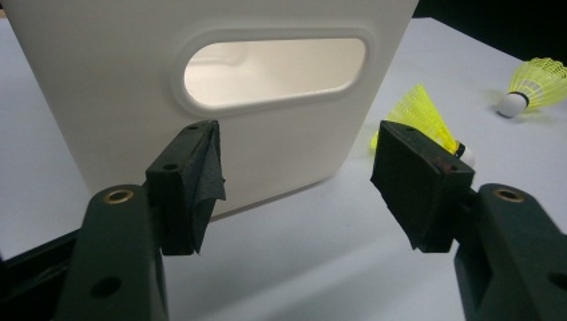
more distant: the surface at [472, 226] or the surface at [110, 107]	the surface at [110, 107]
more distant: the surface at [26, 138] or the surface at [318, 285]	the surface at [26, 138]
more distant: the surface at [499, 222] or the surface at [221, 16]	the surface at [221, 16]
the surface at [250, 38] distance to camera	104 millimetres
